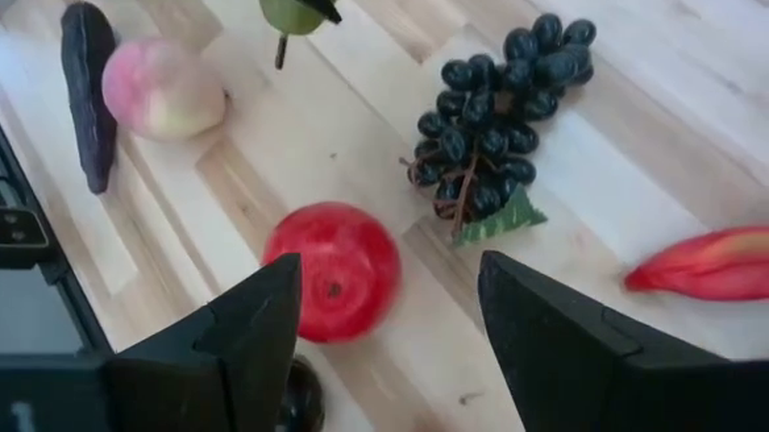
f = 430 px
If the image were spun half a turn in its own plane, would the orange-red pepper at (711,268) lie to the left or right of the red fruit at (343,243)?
Left
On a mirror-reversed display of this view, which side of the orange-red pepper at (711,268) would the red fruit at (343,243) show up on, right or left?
Right
